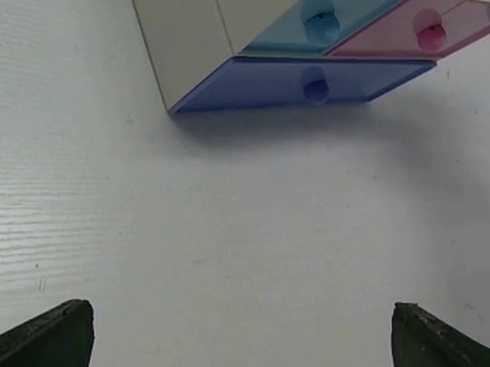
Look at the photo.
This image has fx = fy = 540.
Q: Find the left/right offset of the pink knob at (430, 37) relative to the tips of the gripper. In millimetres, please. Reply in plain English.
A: Lining my fingers up with the pink knob at (430, 37) takes a sideways move of 122 mm right.
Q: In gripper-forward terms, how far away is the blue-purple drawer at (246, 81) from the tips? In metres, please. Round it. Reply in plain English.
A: In the gripper's forward direction, the gap from the tips to the blue-purple drawer at (246, 81) measures 0.23 m.
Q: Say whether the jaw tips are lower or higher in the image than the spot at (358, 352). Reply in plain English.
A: In the image, the jaw tips appear higher than the spot at (358, 352).
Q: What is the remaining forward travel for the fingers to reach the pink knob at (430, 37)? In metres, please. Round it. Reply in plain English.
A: To be level with the pink knob at (430, 37), the gripper must still advance 0.27 m.
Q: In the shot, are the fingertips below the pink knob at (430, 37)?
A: Yes.
